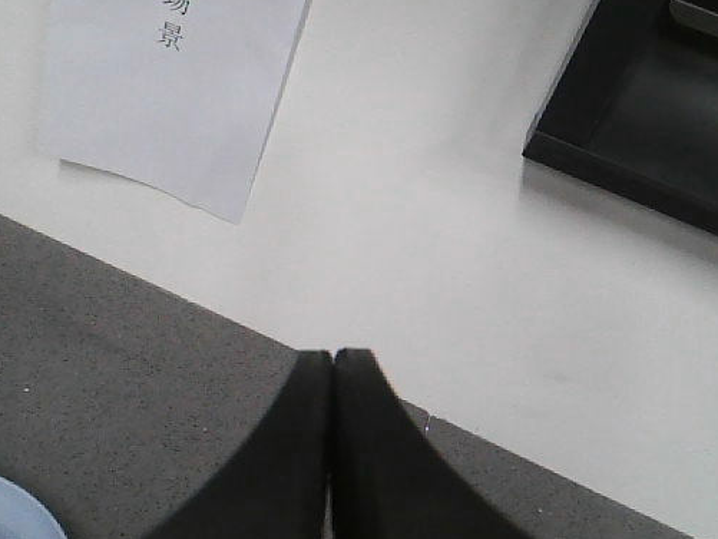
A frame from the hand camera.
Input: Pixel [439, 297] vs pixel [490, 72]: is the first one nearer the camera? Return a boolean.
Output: False
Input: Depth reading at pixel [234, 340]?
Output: 0.715 m.
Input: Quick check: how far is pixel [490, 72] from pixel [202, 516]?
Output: 0.532 m.
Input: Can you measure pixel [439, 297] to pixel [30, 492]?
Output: 0.369 m.
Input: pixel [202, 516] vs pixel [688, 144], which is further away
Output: Pixel [688, 144].
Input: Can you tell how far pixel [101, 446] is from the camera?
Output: 0.571 m.
